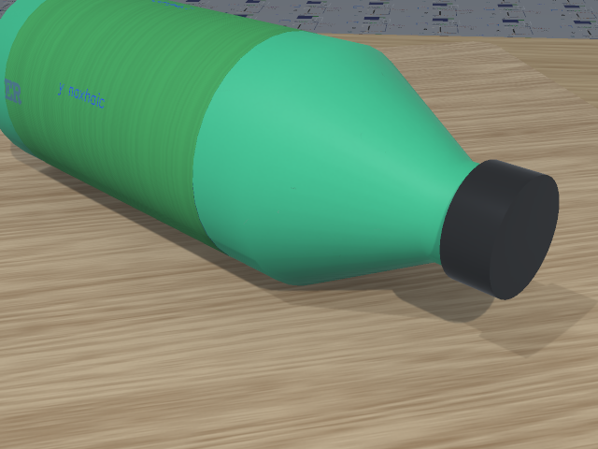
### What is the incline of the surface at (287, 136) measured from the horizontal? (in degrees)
57 degrees

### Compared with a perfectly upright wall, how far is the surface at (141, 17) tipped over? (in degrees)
73 degrees

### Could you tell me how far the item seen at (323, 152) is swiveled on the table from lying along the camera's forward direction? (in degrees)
45 degrees

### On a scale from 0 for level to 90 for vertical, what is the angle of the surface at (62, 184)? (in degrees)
0 degrees

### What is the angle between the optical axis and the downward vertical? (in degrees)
62 degrees

